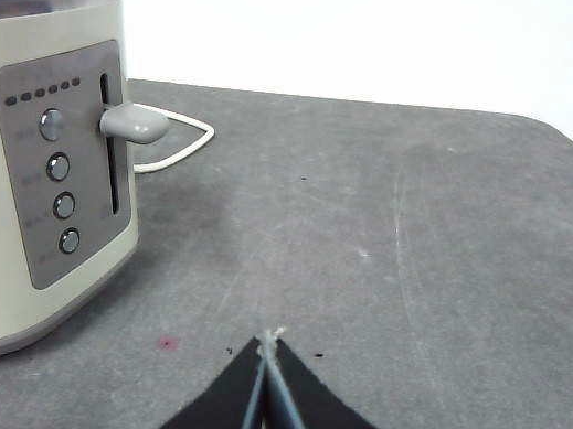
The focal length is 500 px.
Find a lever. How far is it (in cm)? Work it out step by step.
Location: (129, 120)
Edge pixels: (102, 115), (166, 129)
Span in the image = sqrt((166 - 102)^2 + (129 - 115)^2) = 66 px
True span: about 3.2 cm
Depth = focal length * true span / span in the image = 500 * 3.2 / 66 = 24.2 cm
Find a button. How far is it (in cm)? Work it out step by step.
Location: (51, 125)
Edge pixels: (51, 109), (51, 140)
Span in the image = 140 - 109 = 31 px
True span: about 1.4 cm
Depth = focal length * true span / span in the image = 500 * 1.4 / 31 = 22.6 cm
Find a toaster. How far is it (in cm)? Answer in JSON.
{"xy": [27, 120], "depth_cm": 21.4}
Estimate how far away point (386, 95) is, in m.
0.74
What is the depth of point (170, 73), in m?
0.73
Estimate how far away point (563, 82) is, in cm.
70.9
